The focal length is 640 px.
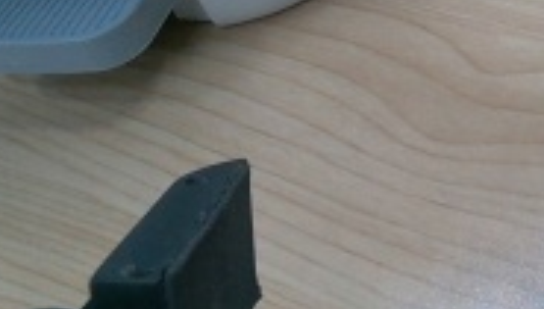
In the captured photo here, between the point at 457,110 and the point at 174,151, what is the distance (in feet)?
0.251

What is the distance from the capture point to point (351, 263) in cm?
14.2

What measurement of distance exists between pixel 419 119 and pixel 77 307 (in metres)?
0.093

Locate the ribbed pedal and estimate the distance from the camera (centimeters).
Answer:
(54,4), 18.3 centimeters

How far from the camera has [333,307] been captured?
0.449 ft

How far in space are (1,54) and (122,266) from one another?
12.5 cm

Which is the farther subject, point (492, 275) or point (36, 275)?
point (36, 275)

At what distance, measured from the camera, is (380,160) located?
15.6 centimetres

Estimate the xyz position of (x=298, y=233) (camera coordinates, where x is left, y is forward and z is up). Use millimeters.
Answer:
(-7, 151, -19)

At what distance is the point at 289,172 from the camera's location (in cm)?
16.3

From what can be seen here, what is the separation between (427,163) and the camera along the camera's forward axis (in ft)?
0.494

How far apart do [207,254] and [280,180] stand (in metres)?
0.082

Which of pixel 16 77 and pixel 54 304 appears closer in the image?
pixel 54 304

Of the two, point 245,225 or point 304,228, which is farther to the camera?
point 304,228

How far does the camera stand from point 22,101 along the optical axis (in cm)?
21.5

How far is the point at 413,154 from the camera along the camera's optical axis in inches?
6.05

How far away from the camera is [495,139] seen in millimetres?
148

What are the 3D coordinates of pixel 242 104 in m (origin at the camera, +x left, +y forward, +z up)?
(0.007, 0.183, 0.014)
